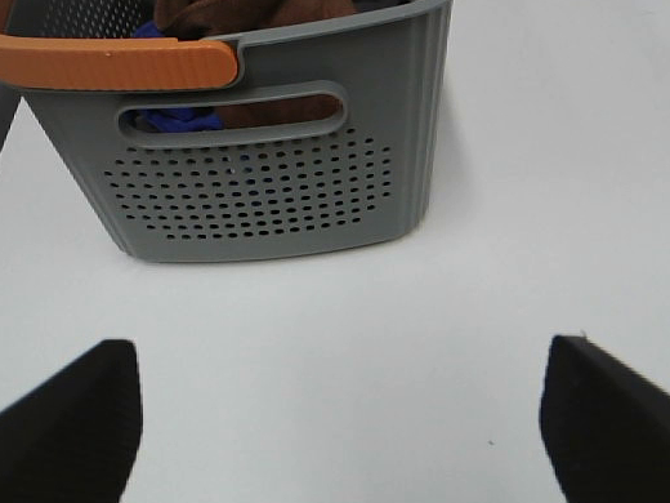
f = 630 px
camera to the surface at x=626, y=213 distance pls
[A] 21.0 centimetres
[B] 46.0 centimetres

B

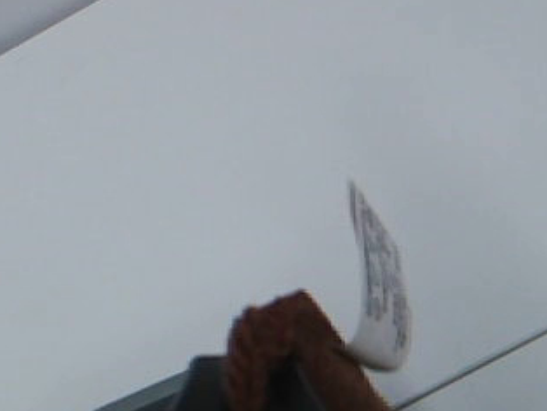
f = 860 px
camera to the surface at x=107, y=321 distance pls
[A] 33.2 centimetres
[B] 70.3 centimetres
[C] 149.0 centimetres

B

